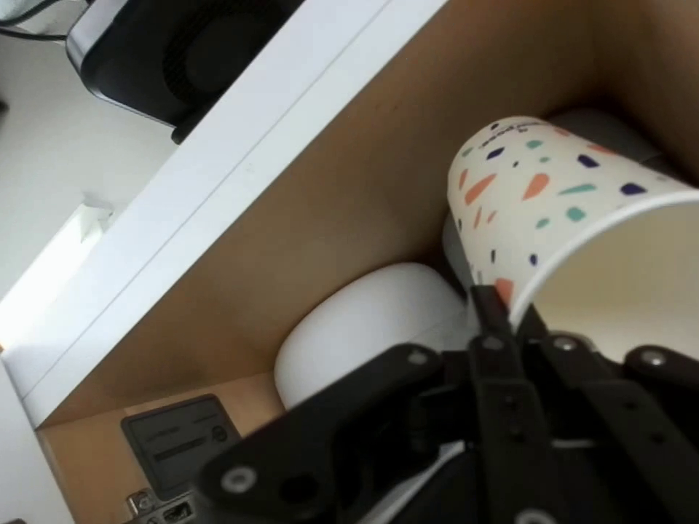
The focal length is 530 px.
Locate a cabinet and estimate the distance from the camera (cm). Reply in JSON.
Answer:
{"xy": [358, 183], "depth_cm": 29.7}

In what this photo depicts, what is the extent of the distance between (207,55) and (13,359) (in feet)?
0.874

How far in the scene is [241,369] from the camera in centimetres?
43.2

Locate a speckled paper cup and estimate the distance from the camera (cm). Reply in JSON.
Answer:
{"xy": [540, 192], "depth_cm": 16.6}

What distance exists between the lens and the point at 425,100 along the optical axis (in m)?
0.264

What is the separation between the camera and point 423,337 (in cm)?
38.5

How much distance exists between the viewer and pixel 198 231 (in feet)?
0.877

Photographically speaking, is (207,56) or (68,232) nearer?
(207,56)

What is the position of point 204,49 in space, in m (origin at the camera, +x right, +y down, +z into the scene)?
(-0.114, -0.170, 0.439)

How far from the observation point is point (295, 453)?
0.300 feet

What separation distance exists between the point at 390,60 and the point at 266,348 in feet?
0.891

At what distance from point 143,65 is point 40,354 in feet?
0.760

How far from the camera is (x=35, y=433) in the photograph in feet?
0.993

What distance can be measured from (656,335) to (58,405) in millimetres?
296

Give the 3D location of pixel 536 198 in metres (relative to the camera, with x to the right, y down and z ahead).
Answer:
(0.059, -0.020, 0.165)

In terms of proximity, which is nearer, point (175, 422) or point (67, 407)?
point (67, 407)

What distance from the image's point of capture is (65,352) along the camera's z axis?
30.2 centimetres

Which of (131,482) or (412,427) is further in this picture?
(131,482)

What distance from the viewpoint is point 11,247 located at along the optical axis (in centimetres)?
90.1
